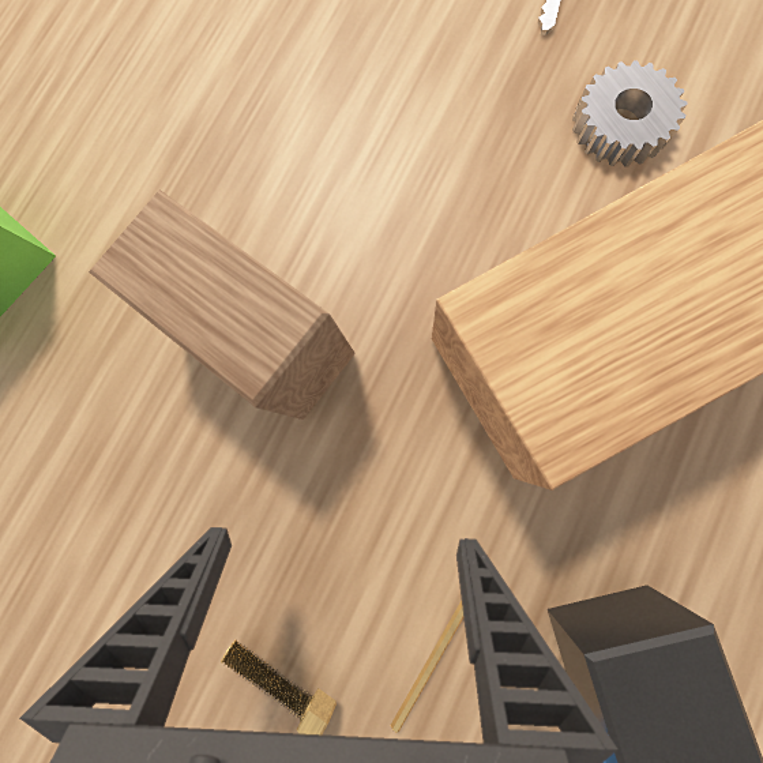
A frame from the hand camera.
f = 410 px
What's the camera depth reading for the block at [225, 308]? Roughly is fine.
5 in.
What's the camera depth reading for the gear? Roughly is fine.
6 in.
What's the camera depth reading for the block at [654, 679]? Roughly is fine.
4 in.
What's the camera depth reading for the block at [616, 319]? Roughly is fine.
4 in.
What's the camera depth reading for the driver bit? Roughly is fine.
5 in.
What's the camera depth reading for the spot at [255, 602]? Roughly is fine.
6 in.
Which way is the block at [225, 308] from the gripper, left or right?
Left.
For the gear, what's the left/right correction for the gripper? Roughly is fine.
4 in right.
